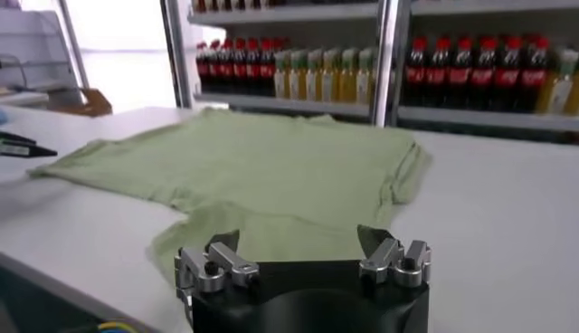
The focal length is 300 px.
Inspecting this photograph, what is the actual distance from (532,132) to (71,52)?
3413 millimetres

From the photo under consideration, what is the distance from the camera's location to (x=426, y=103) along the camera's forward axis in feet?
3.634

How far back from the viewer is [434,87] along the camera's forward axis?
42.22 inches

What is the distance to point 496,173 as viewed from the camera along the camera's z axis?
45.6cm

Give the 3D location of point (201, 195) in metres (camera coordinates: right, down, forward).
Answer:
(-0.120, 0.034, 0.391)

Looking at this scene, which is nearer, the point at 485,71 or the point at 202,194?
the point at 202,194

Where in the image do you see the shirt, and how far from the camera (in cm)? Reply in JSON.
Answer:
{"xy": [262, 166], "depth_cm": 49.9}

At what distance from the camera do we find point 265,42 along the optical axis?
1394 millimetres

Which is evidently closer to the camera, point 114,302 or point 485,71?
point 114,302

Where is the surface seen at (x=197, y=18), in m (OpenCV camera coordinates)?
(-0.436, -0.693, 1.363)

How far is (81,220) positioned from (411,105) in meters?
1.076

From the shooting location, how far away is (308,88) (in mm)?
1259

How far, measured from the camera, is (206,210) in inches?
12.64

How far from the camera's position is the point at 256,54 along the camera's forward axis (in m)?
1.314

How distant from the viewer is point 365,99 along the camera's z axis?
3.868 ft

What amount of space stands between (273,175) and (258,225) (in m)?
0.153

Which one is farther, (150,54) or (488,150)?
(150,54)

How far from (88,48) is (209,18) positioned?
195.6 cm
